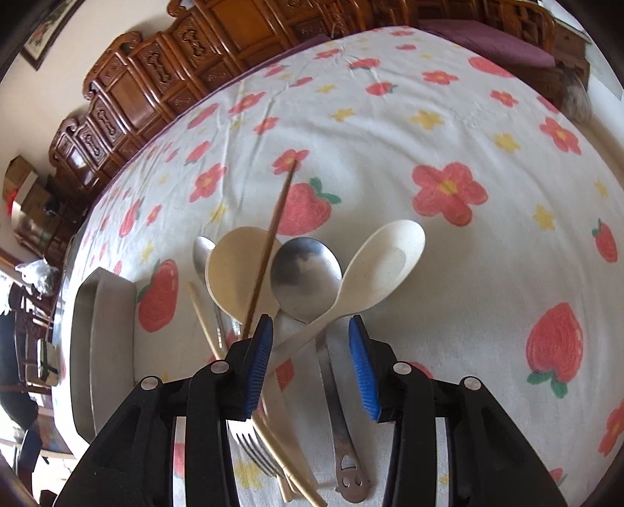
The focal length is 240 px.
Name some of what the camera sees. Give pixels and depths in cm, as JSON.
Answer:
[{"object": "steel spoon", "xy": [306, 277], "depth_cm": 13.6}, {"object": "cream spoon", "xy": [374, 269], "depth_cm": 13.0}, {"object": "dark chopstick", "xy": [273, 234], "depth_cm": 15.7}]

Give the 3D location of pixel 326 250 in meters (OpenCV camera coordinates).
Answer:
(0.009, -0.007, 0.139)

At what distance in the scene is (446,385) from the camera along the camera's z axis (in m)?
0.066

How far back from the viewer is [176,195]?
0.270 meters

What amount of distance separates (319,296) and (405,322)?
49 mm

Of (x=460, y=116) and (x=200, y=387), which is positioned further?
(x=460, y=116)

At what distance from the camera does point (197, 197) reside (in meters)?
0.244

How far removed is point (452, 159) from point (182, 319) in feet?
0.827

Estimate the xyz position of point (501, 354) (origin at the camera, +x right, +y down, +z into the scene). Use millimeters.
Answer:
(100, 48, 89)

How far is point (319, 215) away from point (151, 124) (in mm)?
1356

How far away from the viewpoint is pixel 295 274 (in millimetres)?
138

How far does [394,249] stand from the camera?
0.130 m

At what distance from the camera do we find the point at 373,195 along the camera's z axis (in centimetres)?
15.7

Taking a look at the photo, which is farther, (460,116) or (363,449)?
(460,116)

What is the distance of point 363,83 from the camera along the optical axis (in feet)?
0.735

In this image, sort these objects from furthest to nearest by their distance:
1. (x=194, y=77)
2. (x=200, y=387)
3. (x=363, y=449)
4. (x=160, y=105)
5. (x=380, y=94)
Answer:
(x=160, y=105) > (x=194, y=77) > (x=380, y=94) > (x=363, y=449) > (x=200, y=387)

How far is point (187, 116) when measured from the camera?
446 mm

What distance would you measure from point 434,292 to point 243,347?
10.0cm
